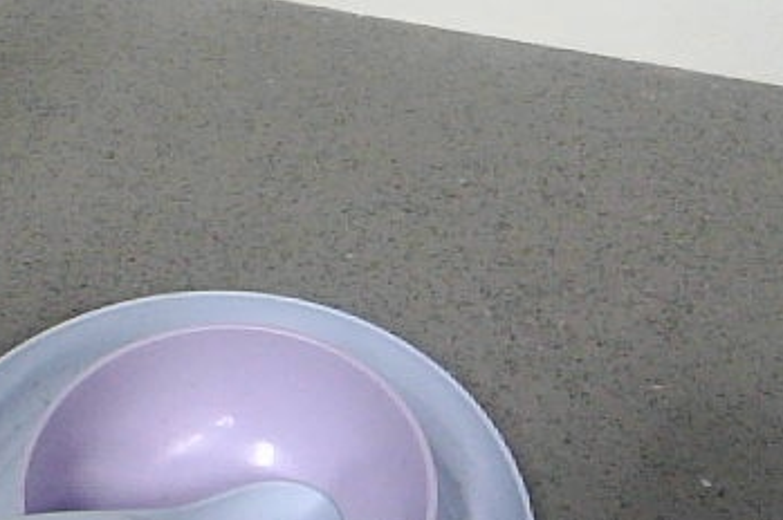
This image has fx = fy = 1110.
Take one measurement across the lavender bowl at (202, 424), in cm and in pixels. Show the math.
True span ≈ 12.6 cm
Edge pixels: (49, 409), (428, 448)
Apparent span = √((428 − 49)² + (448 − 409)²) = 381 px
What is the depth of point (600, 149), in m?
0.57
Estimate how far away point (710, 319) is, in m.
0.49
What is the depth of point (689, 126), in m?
0.59
